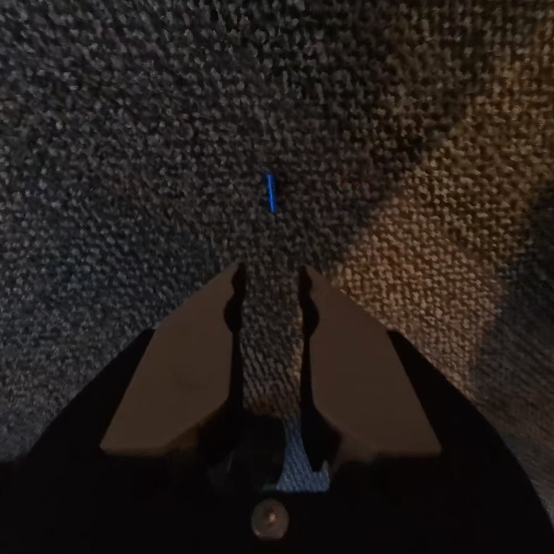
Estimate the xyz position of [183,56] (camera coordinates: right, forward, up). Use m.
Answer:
(-0.052, 0.183, 0.120)

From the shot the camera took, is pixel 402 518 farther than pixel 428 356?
No

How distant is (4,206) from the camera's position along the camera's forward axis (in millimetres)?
197

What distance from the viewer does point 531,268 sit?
26.8 centimetres

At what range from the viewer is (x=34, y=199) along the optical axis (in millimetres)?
198

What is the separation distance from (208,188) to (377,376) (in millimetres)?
170

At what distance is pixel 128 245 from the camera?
0.22m

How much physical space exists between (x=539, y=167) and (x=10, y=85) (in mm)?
336

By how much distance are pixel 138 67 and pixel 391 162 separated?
162 millimetres

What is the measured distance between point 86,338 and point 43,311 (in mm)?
34

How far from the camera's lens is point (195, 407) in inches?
2.73

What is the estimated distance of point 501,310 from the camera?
28.1 cm

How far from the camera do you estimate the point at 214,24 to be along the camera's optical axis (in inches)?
7.07

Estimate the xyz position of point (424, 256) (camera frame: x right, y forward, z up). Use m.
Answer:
(0.115, 0.250, 0.015)

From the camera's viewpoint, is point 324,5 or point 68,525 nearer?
point 68,525

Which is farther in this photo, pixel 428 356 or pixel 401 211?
pixel 428 356

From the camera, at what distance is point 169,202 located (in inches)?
8.26

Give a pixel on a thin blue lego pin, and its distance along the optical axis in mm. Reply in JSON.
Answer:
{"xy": [271, 193], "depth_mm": 212}
